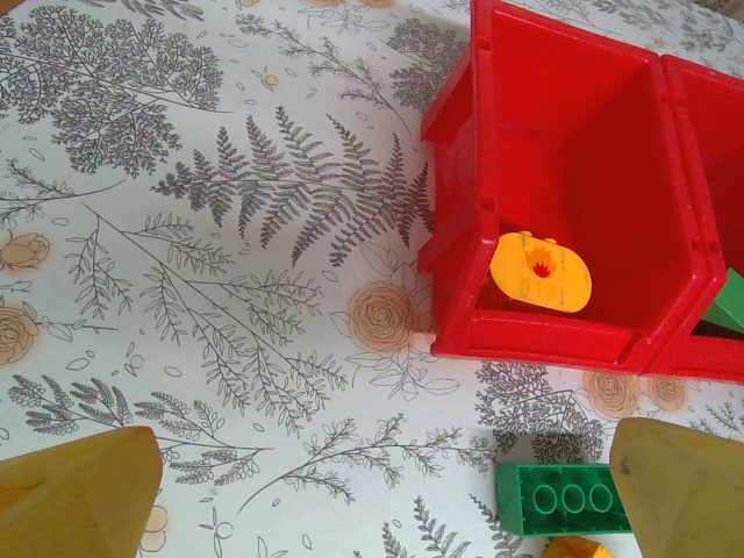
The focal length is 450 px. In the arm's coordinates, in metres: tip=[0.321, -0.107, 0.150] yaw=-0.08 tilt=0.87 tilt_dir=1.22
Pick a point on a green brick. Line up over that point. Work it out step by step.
Green brick: pixel (564, 500)
Spot straight below the gripper: (298, 454)
Offset right in the image ≈ 0.129 m
Offset up in the image ≈ -0.023 m
Image right, in the arm's axes = (cos(yaw), sin(yaw)) = (cos(-0.08), sin(-0.08)) = (0.997, -0.080)
Image up, in the arm's axes = (-sin(yaw), cos(yaw)) = (0.080, 0.997)
Move = offset right × image right + offset up × image up = 0.129 × (0.997, -0.080) + (-0.023) × (0.080, 0.997) = (0.127, -0.033) m
Goal = tip + move = (0.321, -0.107) + (0.127, -0.033) = (0.448, -0.140) m
Length of the move = √(0.127² + (-0.033)²) = 0.131 m
Lined up to begin with (within 0.02 m)? 0.131 ≥ 0.02, so no
